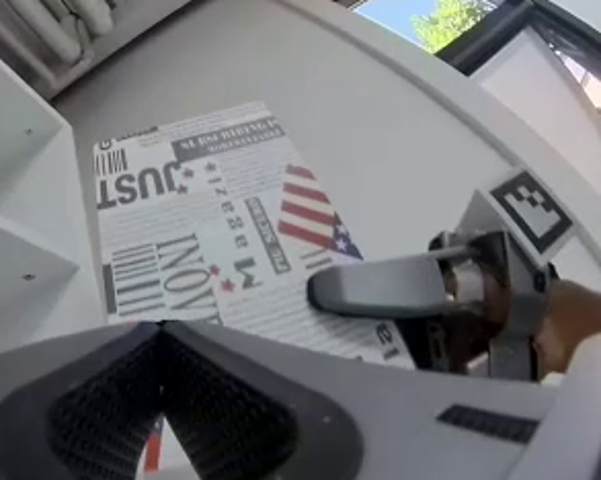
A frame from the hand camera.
Compared with the surface at <362, 81>, is the surface at <191, 60> farther from the camera? (Y/N)
Answer:
Y
Distance of the surface at <357, 304> from the lens?
Answer:
Its depth is about 19.8 centimetres.
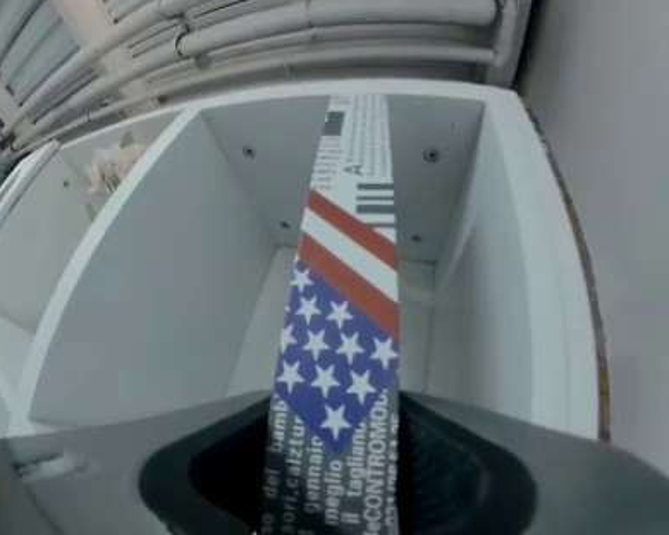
Compared with the surface at <405, 329>, is the surface at <356, 279> farther from the camera? (Y/N)
Answer:
N
Distance of the surface at <521, 324> from the lens?
Answer:
Its depth is about 10.1 centimetres.
